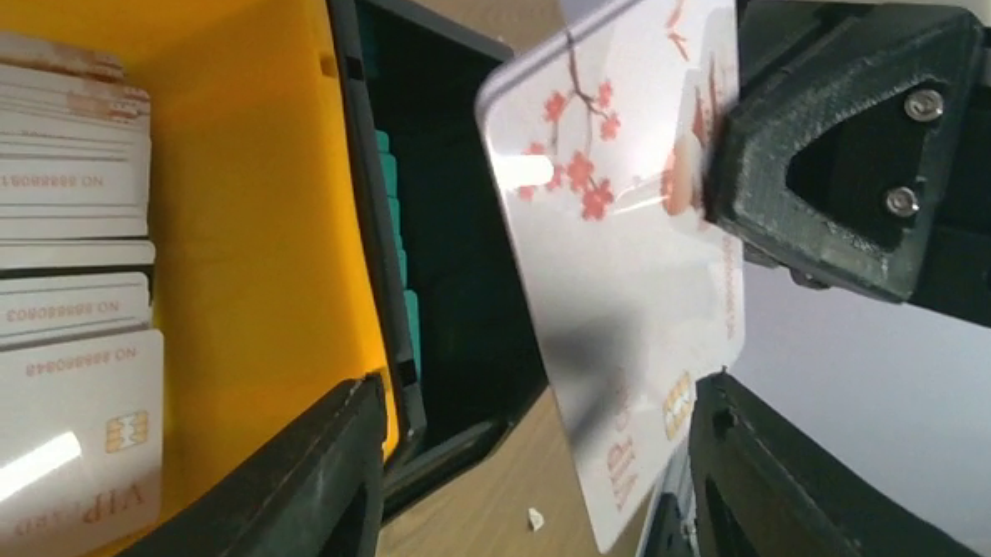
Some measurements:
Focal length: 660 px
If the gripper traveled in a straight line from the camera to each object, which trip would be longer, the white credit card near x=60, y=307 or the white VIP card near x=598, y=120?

The white credit card

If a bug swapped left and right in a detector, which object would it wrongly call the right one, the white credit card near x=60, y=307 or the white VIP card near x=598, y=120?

The white credit card

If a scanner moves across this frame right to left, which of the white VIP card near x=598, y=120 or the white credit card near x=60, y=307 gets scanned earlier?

The white VIP card

